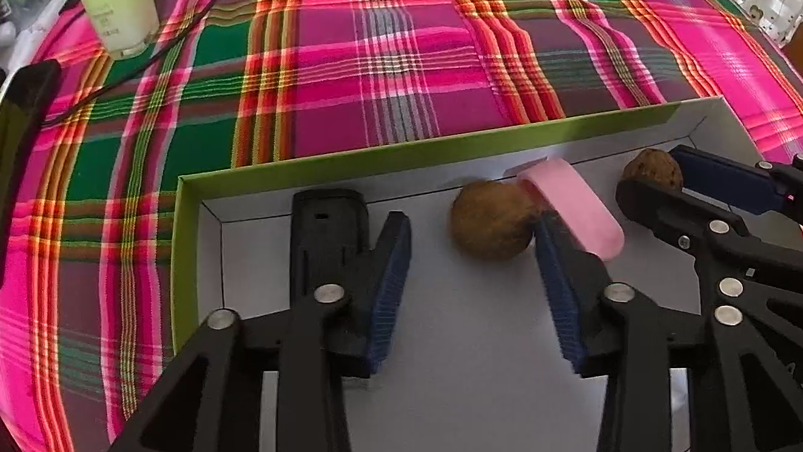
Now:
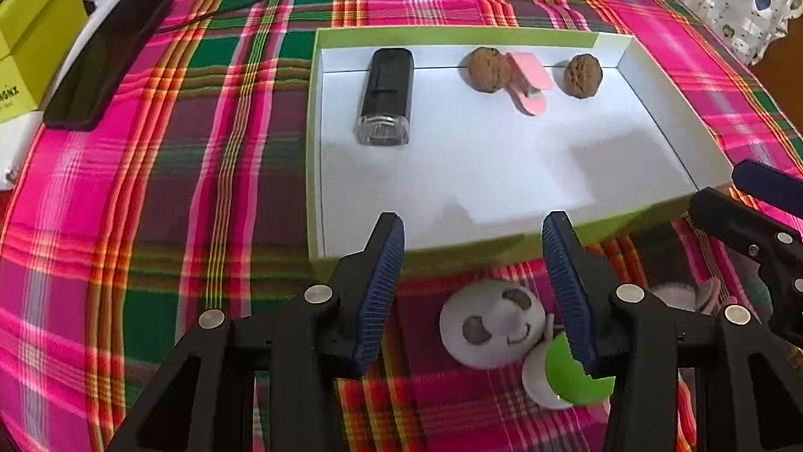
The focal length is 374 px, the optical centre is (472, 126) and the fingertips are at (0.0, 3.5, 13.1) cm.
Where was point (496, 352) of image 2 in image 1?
out of view
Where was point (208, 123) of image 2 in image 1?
[95, 311]
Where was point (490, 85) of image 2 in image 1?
[494, 249]
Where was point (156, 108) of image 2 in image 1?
[44, 270]
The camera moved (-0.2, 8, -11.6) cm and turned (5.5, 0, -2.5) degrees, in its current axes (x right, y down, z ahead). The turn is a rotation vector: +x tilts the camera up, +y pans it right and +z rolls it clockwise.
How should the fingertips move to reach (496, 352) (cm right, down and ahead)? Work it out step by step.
In image 1: out of view, so can't triangulate
Depth: about 12.3 cm
Right of the camera: about 0.9 cm
Down from the camera: about 8.6 cm
Offset = (right, down, depth) - fingertips = (0.9, 8.6, 12.3) - (0.0, 3.5, 13.1) = (0.9, 5.1, -0.8) cm
Between the fingers? no
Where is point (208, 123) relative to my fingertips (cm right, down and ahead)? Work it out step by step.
In image 1: (95, 311)
Lens distortion: too large to triangulate
Depth: about 18.7 cm
Right of the camera: about -16.0 cm
Down from the camera: about -0.2 cm
Offset = (right, down, depth) - fingertips = (-16.0, -0.2, 18.7) - (0.0, 3.5, 13.1) = (-16.0, -3.7, 5.6) cm
Between the fingers? no
